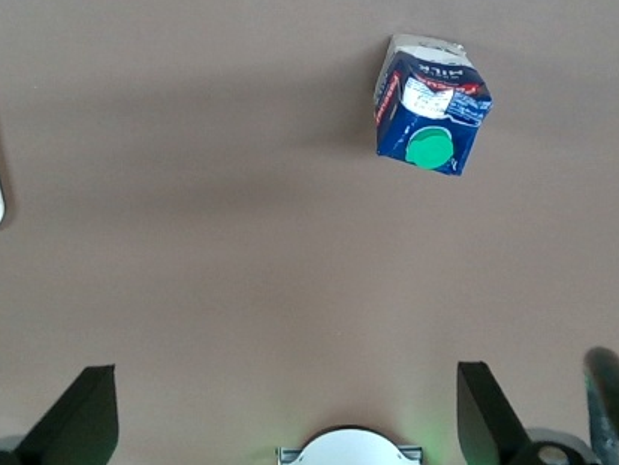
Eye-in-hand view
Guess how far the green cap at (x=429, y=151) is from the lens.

Close to 42.2 cm.

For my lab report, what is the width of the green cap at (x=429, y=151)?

Close to 3.4 cm.

